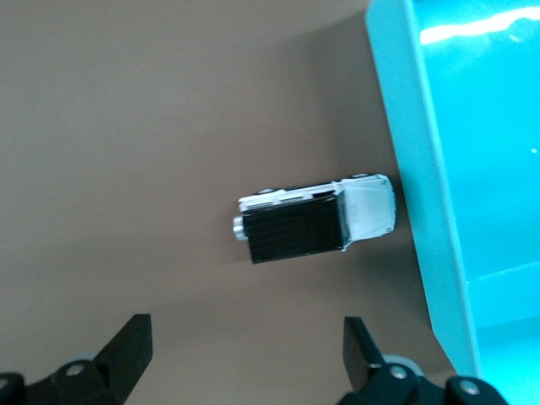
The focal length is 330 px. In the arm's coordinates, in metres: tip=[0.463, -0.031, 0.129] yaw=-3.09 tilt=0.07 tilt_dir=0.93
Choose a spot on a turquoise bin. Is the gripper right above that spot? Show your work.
Turquoise bin: at (458, 61)
Spot straight below the gripper: (262, 262)
Gap right in the image ≈ 0.155 m
Gap up in the image ≈ 0.153 m
Image right, in the arm's axes = (cos(yaw), sin(yaw)) = (cos(-3.09), sin(-3.09)) = (-0.999, -0.052)
Image up, in the arm's axes = (-sin(yaw), cos(yaw)) = (0.052, -0.999)
Move = gap right × image right + gap up × image up = 0.155 × (-0.999, -0.052) + 0.153 × (0.052, -0.999) = (-0.147, -0.161) m
New position = tip + move = (0.463, -0.031) + (-0.147, -0.161) = (0.316, -0.192) m
Distance to move = √((-0.147)² + (-0.161)²) = 0.218 m
Lined up (within 0.02 m)? 0.218 ≥ 0.02, so no
